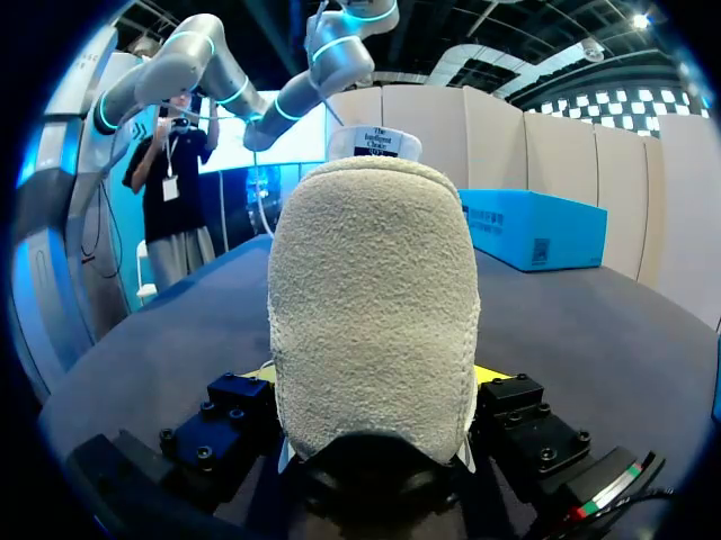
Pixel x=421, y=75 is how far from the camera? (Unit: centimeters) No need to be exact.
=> Approximately 422 cm
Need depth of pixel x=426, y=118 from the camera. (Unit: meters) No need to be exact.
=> Approximately 1.54 m
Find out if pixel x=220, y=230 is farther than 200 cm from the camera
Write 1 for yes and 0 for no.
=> 0
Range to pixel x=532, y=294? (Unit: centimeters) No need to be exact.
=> Approximately 27 cm
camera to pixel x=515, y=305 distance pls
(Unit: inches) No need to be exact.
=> Approximately 10 in
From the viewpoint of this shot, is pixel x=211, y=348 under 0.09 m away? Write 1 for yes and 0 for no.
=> 0
